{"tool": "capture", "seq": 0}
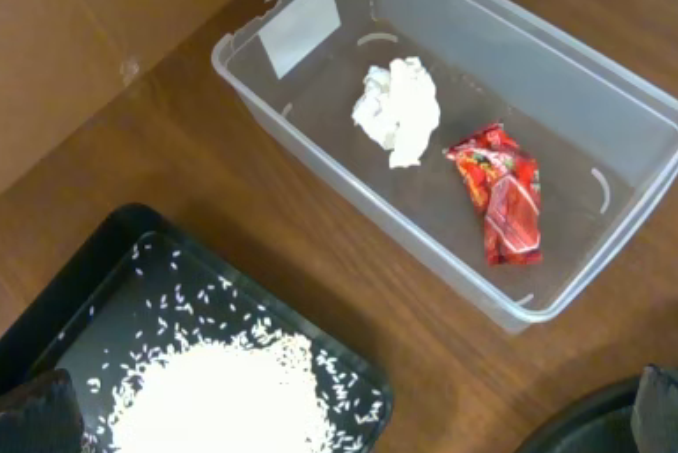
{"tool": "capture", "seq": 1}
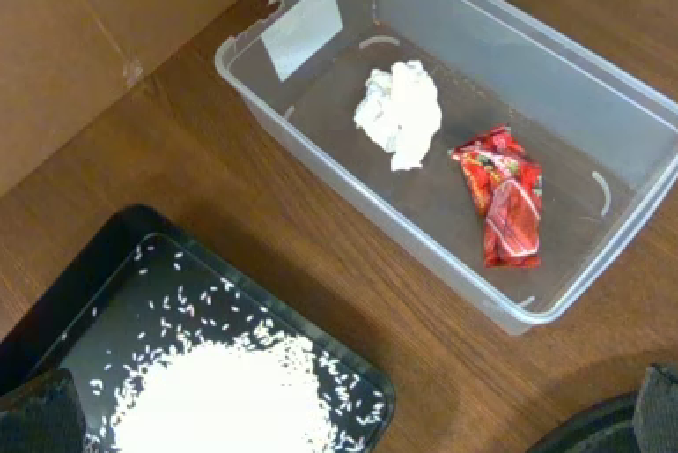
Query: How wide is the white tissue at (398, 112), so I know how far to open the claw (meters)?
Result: Approximately 0.073 m.
